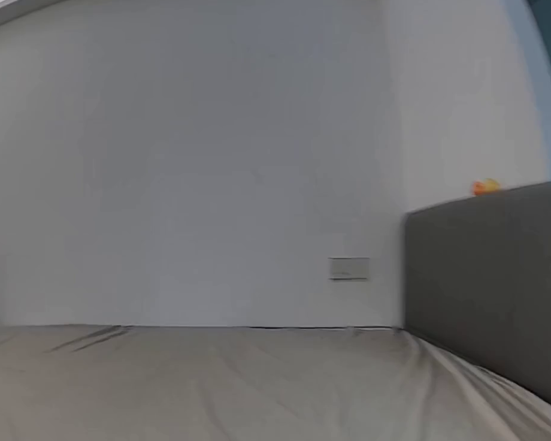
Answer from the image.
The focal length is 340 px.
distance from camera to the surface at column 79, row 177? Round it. The surface at column 79, row 177 sits about 5 ft away.
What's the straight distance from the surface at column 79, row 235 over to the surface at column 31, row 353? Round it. 2 ft or so.
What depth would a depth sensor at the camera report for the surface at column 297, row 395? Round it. Looks like 2 ft.
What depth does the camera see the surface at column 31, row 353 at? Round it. It's about 3 ft away.
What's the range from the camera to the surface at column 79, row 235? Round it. It's roughly 4 ft from the lens.
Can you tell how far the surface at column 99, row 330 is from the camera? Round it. Looks like 4 ft.
